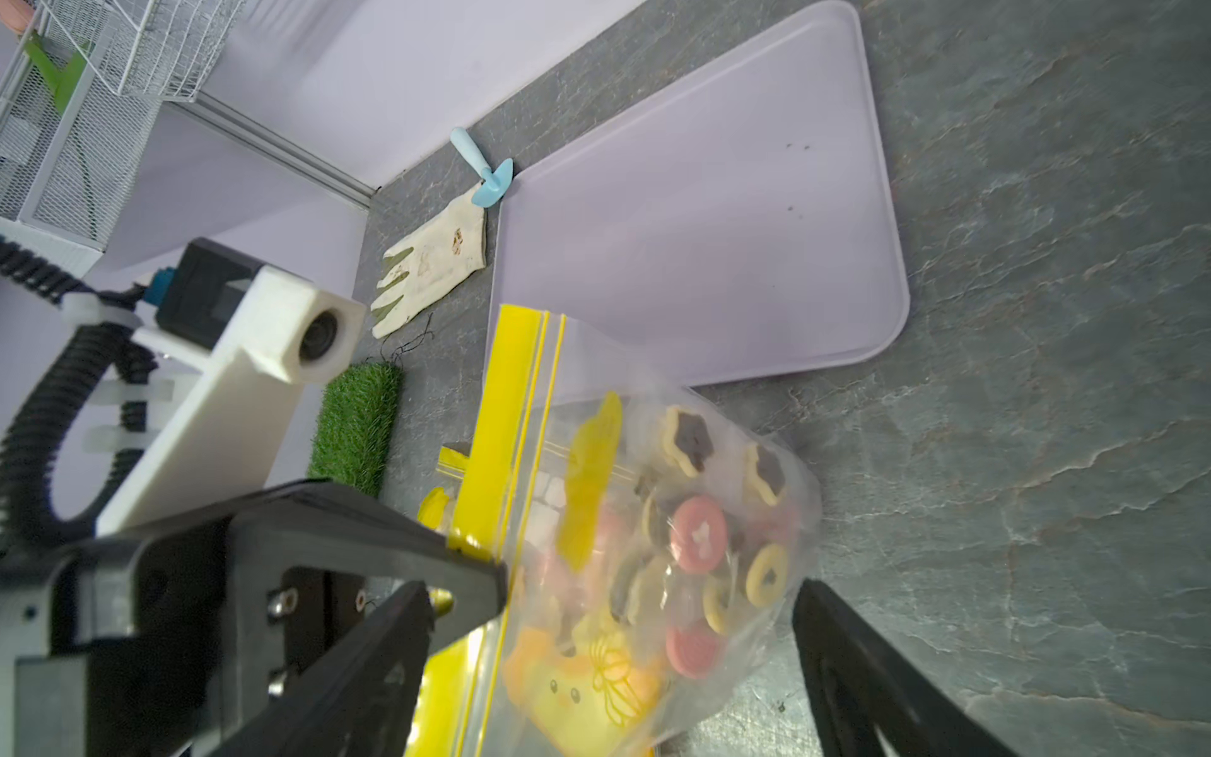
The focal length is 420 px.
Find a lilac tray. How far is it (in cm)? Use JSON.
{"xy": [704, 229], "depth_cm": 35.0}
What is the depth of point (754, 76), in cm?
35.5
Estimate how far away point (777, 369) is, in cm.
29.0
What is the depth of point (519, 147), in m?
0.542
